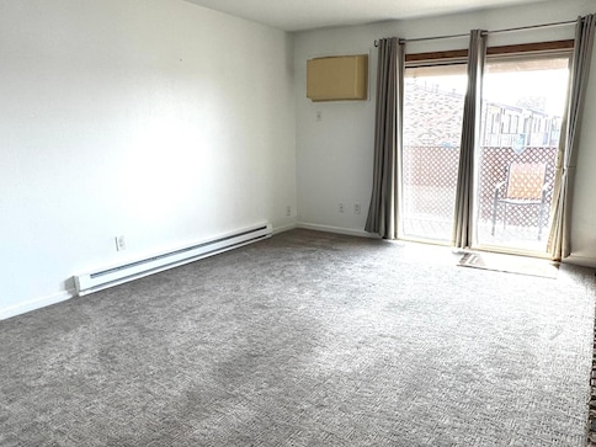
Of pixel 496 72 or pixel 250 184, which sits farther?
pixel 250 184

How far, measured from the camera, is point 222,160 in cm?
470

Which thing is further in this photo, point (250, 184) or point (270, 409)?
point (250, 184)

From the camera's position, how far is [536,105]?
13.5 feet

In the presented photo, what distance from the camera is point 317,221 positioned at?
18.5 ft

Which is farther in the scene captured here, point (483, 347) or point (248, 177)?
point (248, 177)

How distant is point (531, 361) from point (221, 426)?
1.68 m

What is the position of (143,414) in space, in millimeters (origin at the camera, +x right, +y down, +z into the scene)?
(-692, 862, 2020)

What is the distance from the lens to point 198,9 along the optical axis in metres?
4.25

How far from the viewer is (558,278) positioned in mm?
3646

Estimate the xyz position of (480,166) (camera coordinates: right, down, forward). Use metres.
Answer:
(1.87, -0.57, 4.44)

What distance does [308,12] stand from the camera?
439 cm

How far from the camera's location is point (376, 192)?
4.94 m

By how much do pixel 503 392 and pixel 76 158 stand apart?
3.27 meters

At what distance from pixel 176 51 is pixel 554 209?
375 cm

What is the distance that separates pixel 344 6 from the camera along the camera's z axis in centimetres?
414

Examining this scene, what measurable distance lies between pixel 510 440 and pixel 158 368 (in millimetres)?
1755

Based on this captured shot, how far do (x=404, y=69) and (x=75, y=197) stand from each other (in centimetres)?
339

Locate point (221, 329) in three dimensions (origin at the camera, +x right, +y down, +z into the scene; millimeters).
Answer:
(-490, 683, 2871)

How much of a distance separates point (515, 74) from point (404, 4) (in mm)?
1253

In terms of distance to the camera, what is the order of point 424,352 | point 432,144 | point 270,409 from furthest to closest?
point 432,144, point 424,352, point 270,409

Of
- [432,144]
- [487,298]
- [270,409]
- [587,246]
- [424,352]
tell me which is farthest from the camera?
[432,144]

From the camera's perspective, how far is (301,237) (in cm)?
527
